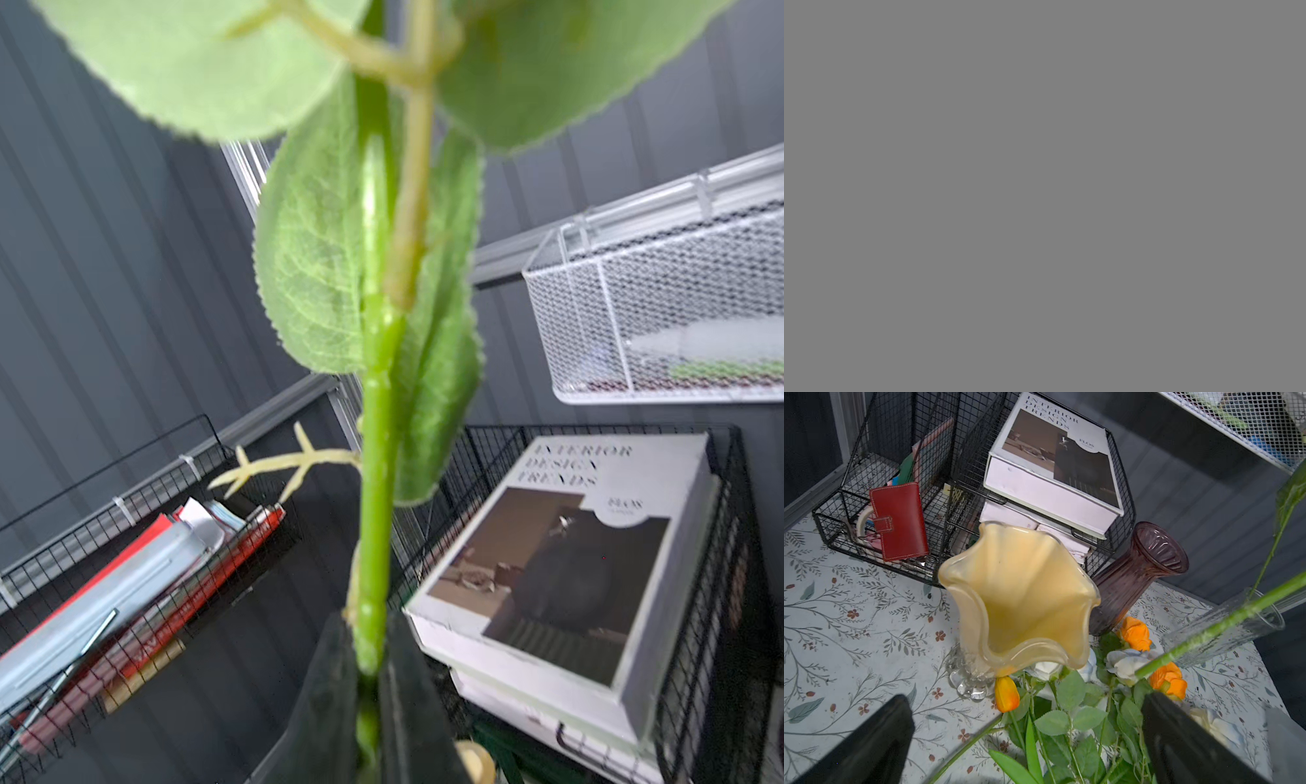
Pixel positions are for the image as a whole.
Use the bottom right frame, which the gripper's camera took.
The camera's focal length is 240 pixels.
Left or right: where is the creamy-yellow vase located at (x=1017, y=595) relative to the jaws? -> Pretty sure it's left.
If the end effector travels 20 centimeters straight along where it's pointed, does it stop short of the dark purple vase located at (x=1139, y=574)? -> Yes
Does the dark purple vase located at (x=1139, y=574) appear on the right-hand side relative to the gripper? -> Yes
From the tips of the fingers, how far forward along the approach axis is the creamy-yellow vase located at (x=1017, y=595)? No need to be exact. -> It's 19 centimeters.
